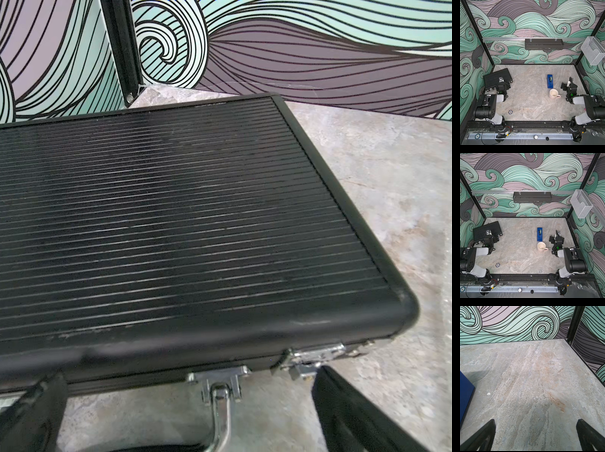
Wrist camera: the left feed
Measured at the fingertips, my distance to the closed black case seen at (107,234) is 0.09 metres.
